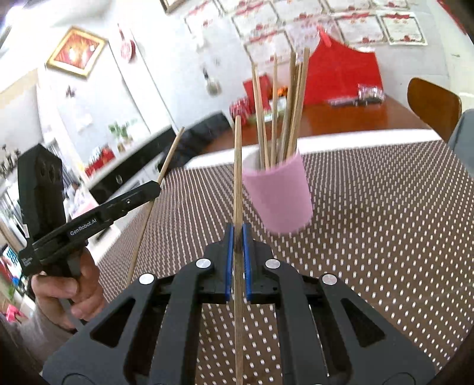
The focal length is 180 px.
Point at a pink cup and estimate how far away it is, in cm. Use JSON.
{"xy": [278, 191], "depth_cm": 21.0}
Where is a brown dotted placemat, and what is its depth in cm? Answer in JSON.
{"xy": [390, 226], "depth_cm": 17.0}
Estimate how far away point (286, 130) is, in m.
0.225
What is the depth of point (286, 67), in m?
0.847
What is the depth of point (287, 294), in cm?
5.8
